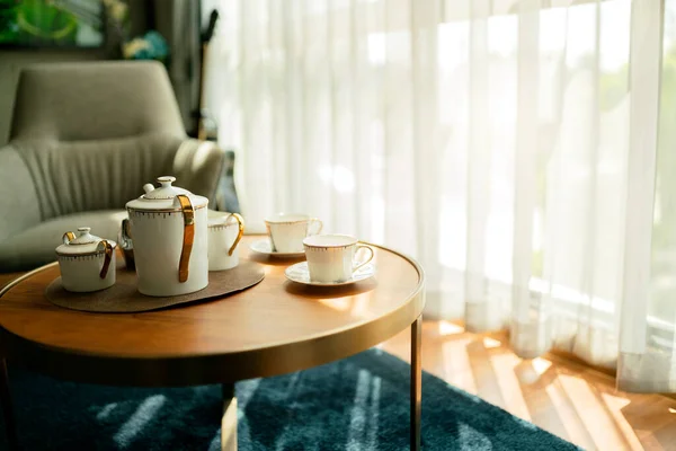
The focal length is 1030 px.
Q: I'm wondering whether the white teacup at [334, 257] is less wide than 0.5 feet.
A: yes
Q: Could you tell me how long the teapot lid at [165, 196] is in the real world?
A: Probably 0.4 feet.
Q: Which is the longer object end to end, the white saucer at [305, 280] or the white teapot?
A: my pick is the white teapot
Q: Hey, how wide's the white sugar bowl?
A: Maybe 0.3 feet.
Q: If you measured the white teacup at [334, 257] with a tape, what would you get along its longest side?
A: I make the white teacup at [334, 257] about 0.4 feet.
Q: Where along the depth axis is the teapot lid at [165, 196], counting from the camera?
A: That's 5.3 feet.
